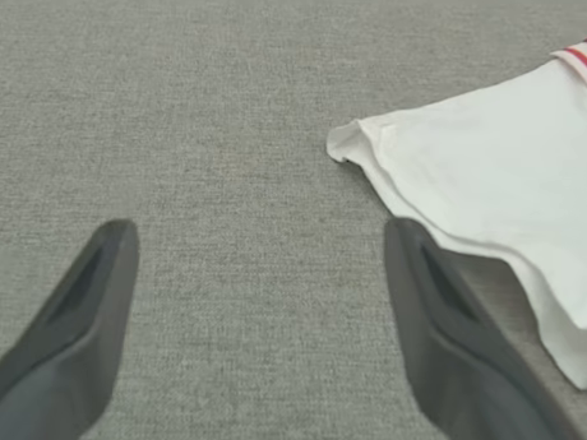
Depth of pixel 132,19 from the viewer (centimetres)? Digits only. 30.1
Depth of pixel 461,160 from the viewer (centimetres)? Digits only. 22.8
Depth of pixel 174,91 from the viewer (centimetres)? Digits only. 25.4
